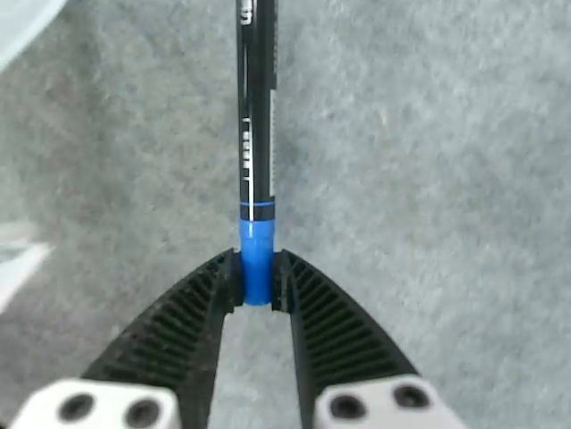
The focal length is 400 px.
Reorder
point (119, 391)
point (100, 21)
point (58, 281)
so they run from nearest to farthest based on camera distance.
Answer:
1. point (119, 391)
2. point (100, 21)
3. point (58, 281)

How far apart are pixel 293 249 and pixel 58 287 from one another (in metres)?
0.128

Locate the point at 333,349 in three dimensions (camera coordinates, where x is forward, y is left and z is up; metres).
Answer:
(0.094, -0.012, -0.032)

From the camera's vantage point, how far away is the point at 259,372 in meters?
0.238

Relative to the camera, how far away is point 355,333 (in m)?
0.097

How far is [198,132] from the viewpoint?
18.5 cm

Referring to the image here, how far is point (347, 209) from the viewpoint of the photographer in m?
0.198

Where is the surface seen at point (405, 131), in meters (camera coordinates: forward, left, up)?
(0.184, -0.057, 0.036)

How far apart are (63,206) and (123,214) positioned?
29mm

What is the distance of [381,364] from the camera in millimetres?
87

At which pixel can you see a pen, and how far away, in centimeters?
[255, 134], 12.3 centimeters

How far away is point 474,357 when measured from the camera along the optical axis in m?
0.233

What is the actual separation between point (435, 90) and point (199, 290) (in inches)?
5.26

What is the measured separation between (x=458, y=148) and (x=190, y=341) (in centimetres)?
15.1

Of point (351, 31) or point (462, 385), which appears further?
point (462, 385)

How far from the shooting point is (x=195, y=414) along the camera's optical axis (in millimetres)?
83

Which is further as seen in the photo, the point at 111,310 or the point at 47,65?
the point at 111,310

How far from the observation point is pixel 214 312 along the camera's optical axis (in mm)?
107
